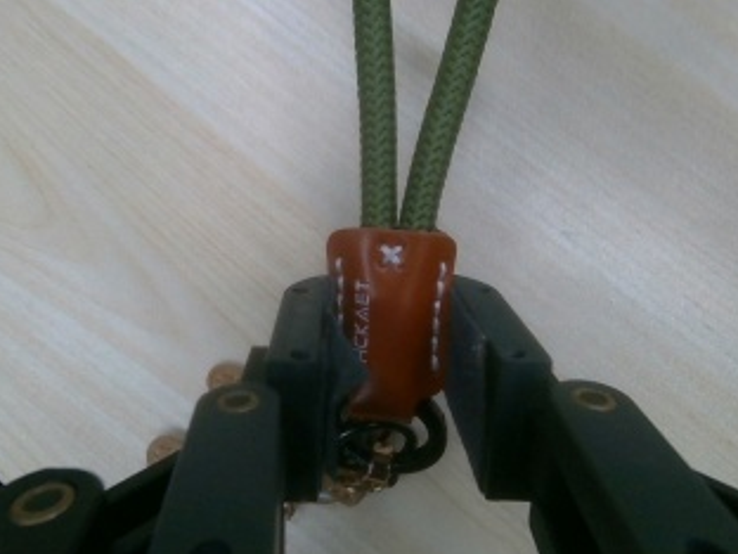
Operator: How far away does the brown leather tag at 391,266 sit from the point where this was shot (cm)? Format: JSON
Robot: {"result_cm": 8.4}
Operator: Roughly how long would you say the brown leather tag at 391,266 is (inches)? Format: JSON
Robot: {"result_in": 1.2}
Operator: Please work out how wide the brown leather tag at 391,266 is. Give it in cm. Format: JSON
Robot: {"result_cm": 1.8}
